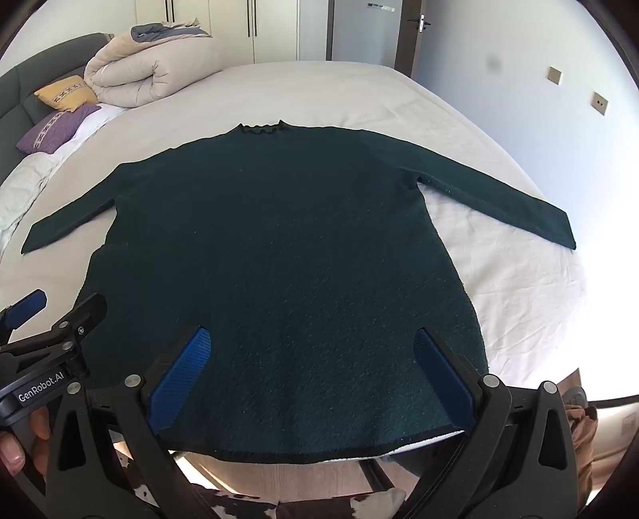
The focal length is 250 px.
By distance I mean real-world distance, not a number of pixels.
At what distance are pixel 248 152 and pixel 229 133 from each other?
0.404 ft

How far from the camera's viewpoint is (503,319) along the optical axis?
259 mm

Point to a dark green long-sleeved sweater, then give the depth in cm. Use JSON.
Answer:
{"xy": [280, 260], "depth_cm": 30.2}

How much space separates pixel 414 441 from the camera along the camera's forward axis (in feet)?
0.59

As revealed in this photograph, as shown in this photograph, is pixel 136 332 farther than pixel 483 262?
No

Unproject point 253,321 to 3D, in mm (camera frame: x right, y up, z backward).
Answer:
(-67, -63, -252)

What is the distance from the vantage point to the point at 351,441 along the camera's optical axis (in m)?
0.18

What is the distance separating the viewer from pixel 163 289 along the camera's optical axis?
10.43 inches

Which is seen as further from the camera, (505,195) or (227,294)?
(505,195)

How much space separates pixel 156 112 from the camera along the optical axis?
2.403ft

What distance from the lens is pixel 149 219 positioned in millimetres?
335

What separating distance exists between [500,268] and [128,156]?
89.9 centimetres

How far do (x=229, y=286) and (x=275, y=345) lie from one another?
0.296 feet

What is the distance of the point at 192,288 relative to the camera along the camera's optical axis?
0.888 ft

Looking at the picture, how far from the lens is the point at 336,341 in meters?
0.24

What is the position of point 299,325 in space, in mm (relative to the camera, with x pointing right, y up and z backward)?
(-18, -67, -252)

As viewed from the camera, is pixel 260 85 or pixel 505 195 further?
pixel 260 85

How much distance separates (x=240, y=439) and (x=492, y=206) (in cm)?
53.2
